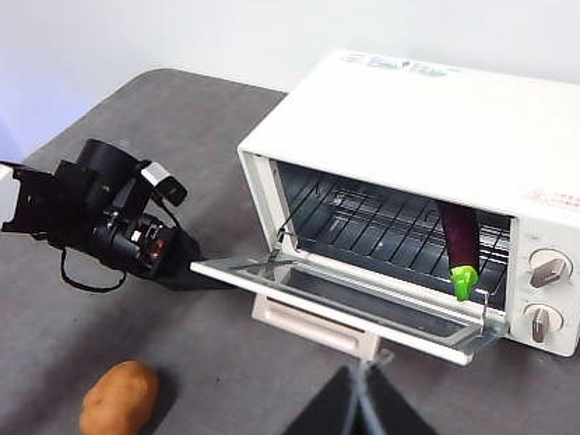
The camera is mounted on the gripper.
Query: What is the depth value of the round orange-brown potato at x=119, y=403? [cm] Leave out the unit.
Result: 63.3
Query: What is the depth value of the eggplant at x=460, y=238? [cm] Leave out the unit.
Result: 59.5
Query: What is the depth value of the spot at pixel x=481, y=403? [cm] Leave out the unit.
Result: 60.7
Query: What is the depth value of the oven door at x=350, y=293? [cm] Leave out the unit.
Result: 71.6
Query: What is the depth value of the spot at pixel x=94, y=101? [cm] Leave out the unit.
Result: 142.7
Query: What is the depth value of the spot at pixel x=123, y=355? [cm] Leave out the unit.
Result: 74.0
